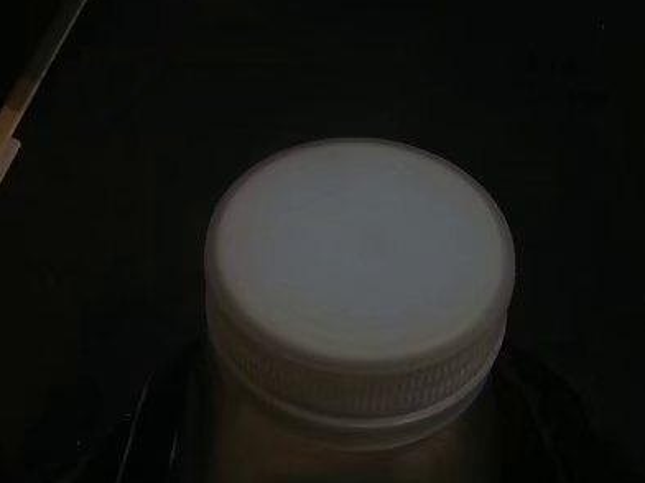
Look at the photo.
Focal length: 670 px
- Give me the depth of the white-capped bottle at (356, 309).
- 68 mm from the camera.
- Give me the depth of point (484, 408).
- 83 mm from the camera.
- Give me the depth of point (326, 224).
- 77 mm from the camera.
- Give me the depth of point (371, 227).
- 77 mm from the camera.
- Give me the depth of point (301, 447).
- 72 mm from the camera.
- Give me the depth of point (430, 283).
- 71 mm from the camera.
- Distance of point (371, 227) relative to the white-capped bottle at (356, 309)?
- I get 13 mm.
